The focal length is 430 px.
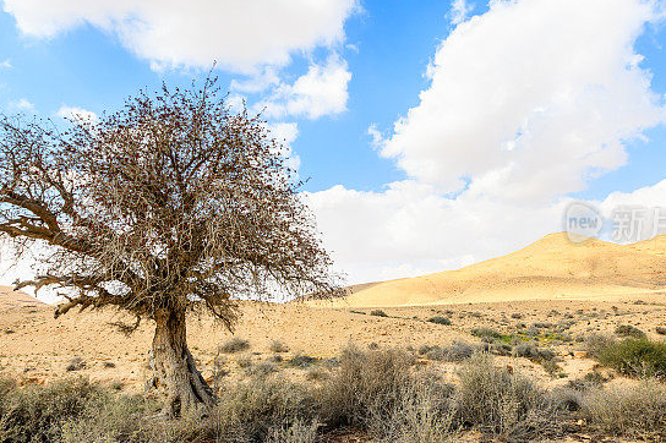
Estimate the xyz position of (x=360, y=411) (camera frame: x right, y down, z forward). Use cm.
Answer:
(54, 371, 825)

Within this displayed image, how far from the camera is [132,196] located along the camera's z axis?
7329 millimetres

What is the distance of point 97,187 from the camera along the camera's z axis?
7.29m

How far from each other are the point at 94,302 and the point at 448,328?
20.7m

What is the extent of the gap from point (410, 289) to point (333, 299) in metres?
63.8

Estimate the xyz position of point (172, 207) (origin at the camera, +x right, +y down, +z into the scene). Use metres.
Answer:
(-2.81, -0.23, 7.57)

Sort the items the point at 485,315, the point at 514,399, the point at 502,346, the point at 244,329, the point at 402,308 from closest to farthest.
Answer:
the point at 514,399
the point at 502,346
the point at 244,329
the point at 485,315
the point at 402,308

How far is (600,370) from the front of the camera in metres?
13.2

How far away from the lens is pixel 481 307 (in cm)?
4504

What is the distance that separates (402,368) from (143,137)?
22.0 feet

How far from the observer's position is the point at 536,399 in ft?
25.9

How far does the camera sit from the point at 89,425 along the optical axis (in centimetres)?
605

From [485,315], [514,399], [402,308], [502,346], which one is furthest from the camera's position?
[402,308]

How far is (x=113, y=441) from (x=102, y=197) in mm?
3801

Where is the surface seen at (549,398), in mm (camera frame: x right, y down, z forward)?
(4289, 3521, 8295)

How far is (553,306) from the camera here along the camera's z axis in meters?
42.4

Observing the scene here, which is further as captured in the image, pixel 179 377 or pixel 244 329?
pixel 244 329

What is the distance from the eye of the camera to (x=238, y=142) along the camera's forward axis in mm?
7997

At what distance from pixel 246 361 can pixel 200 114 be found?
35.6ft

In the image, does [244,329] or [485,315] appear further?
[485,315]

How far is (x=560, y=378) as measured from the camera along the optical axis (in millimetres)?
12392

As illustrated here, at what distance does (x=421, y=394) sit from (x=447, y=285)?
6673cm

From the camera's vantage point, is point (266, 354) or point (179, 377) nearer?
point (179, 377)
